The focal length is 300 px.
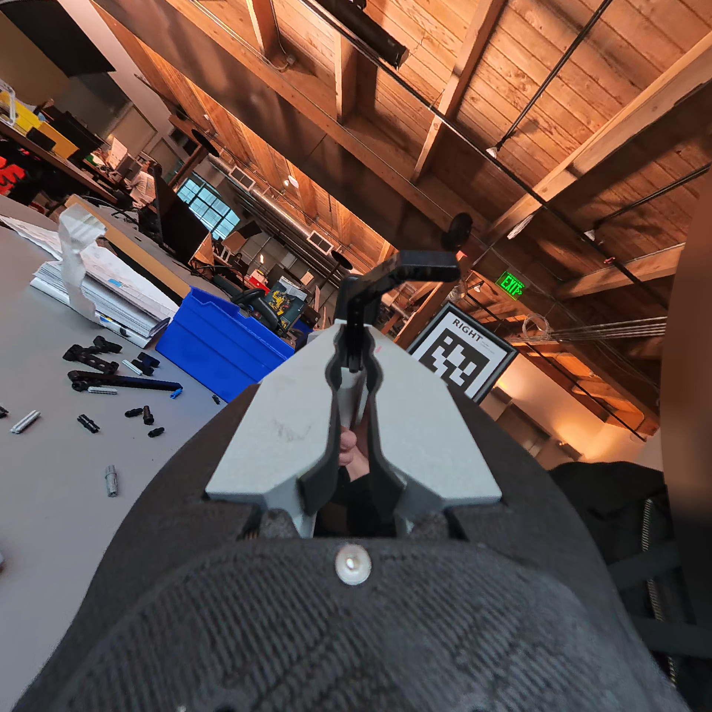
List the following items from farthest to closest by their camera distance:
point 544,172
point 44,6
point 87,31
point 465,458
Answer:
point 87,31 > point 544,172 > point 44,6 > point 465,458

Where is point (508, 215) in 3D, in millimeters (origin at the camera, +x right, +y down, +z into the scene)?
(1734, -1603, 3402)

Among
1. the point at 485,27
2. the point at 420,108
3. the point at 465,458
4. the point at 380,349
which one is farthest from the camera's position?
the point at 420,108

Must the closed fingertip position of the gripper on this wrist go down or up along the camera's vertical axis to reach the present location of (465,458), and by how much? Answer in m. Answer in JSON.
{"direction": "down", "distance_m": 0.040}

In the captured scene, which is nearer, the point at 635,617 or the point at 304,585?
the point at 304,585

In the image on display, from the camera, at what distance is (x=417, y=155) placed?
3.772m

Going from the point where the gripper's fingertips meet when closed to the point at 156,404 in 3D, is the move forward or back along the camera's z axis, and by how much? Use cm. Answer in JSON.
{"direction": "forward", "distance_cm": 15.4}

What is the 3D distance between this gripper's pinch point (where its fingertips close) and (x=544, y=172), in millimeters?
3774

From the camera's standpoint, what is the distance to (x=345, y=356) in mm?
132

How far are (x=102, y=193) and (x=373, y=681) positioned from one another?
2.428 meters

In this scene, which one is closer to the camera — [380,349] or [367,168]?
[380,349]

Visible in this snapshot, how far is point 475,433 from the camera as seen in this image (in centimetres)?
7.8

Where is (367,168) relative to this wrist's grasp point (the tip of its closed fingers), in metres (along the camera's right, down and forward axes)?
(0.155, -2.555, 3.943)

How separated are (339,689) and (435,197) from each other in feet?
14.819

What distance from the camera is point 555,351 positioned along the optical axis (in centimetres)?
477.1

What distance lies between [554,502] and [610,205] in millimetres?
3806

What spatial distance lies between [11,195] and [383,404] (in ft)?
8.774

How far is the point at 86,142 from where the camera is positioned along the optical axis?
3208mm

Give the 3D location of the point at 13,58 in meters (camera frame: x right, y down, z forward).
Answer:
(-1.420, -1.233, 1.239)

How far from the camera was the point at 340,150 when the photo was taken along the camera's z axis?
4083 mm

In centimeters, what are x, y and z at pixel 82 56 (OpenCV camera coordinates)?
(-122.2, -133.4, 133.2)

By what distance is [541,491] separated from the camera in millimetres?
65

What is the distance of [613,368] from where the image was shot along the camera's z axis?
4104 millimetres

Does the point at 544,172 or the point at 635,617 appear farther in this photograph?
the point at 544,172

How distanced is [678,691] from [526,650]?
26.4 cm

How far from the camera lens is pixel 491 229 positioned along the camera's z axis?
12.311 ft

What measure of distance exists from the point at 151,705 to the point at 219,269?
153.57 inches
